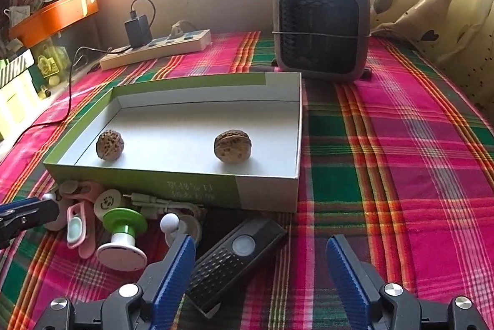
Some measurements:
the walnut at (233, 143) measured width: 29 millimeters
the black remote grip opening: 26 millimeters
